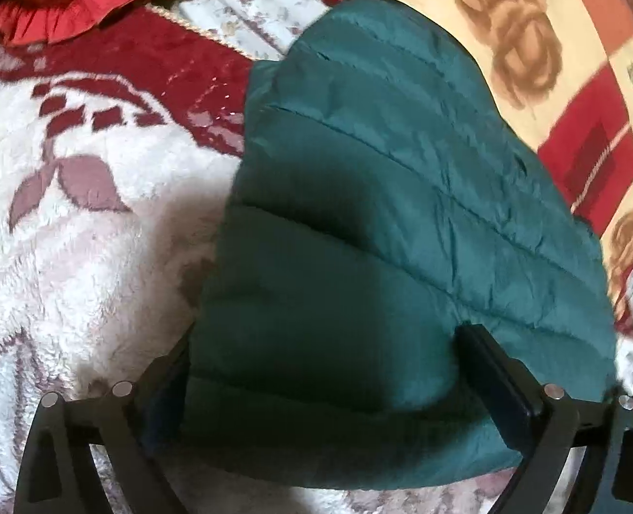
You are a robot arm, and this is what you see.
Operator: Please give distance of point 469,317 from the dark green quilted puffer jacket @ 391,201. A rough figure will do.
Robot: 2 in
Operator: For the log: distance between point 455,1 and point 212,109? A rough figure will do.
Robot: 10 in
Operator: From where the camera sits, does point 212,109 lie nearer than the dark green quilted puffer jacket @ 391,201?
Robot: No
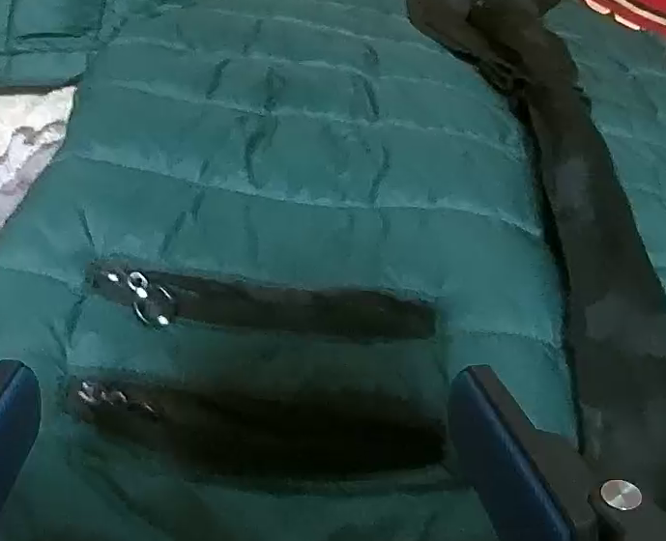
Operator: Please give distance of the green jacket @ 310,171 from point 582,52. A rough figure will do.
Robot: 11 in
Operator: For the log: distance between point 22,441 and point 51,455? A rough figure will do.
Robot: 2 in
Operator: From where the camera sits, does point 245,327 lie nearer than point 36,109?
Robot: Yes
